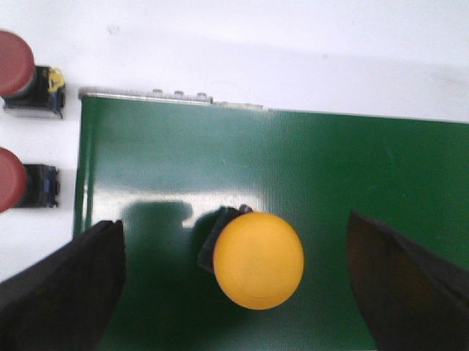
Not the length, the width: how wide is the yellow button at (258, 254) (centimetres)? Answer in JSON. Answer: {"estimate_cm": 3.7}
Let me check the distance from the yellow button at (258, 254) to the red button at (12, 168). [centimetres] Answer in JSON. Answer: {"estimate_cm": 14.4}
